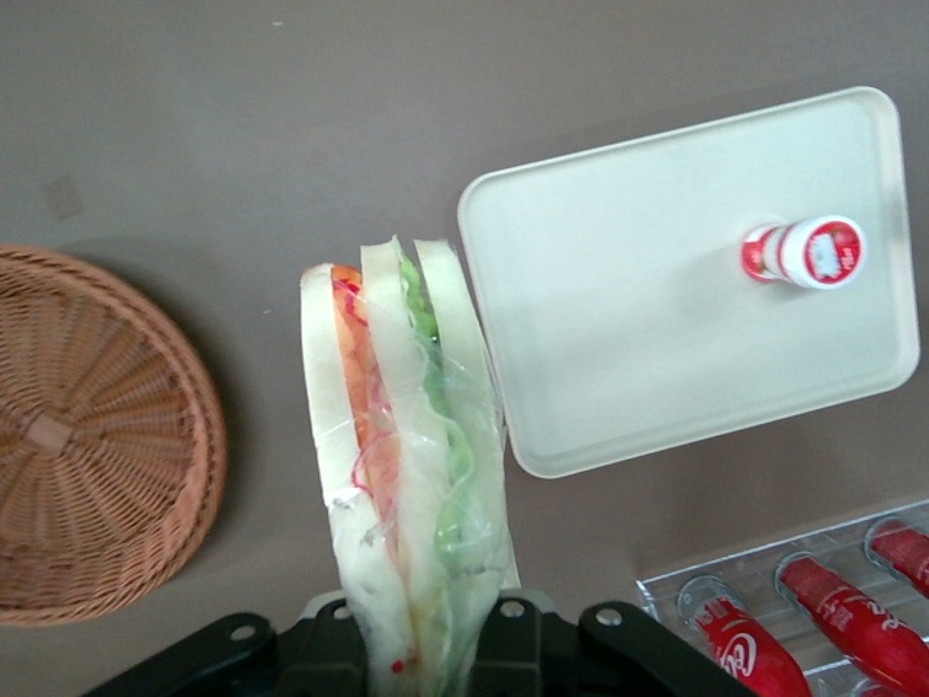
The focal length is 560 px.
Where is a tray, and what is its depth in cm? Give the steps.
Pixel: (653, 318)
Edge pixels: (669, 132), (739, 429)
Size in pixels = sqrt((739 - 669)**2 + (429 - 132)**2) = 305 px
Physical size ~ 26.5 cm
Depth = focal length * physical size / size in pixels = 560 * 26.5 / 305 = 48.7 cm
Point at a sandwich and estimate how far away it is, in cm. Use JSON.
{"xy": [408, 481], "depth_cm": 12.5}
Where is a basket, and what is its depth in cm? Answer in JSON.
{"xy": [89, 465], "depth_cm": 45.8}
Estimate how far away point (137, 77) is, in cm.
42.9
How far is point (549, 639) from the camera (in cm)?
11.1
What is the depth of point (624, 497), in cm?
51.2
